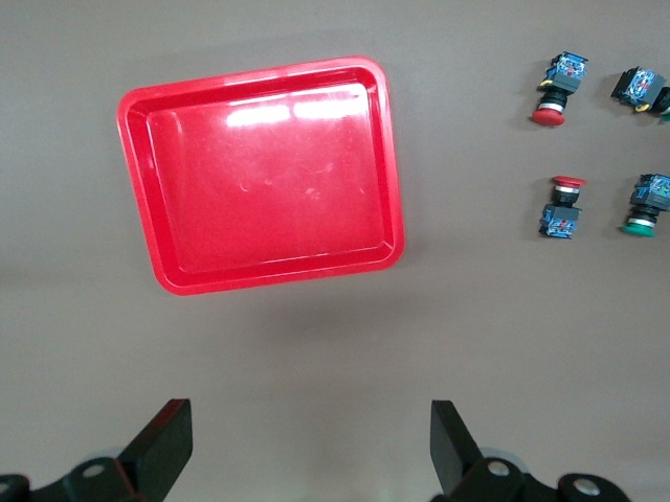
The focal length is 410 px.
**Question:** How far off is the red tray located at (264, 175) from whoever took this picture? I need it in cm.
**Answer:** 52.6 cm

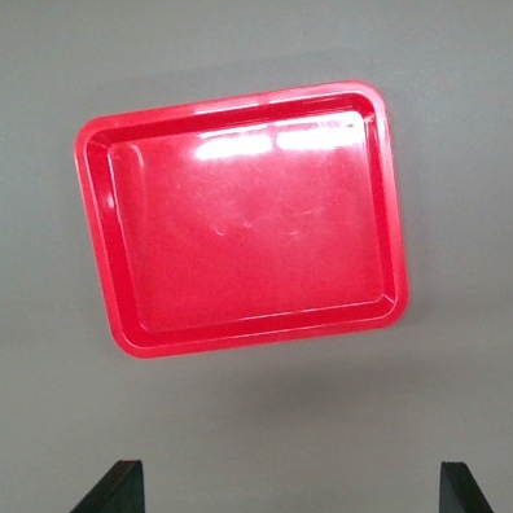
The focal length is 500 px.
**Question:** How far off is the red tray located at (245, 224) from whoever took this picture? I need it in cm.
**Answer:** 55.8 cm

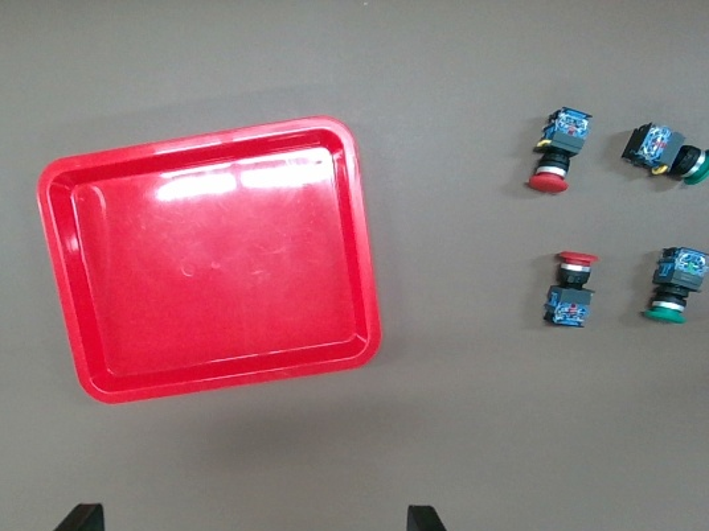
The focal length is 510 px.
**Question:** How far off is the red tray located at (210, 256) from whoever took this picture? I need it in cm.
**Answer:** 55.6 cm

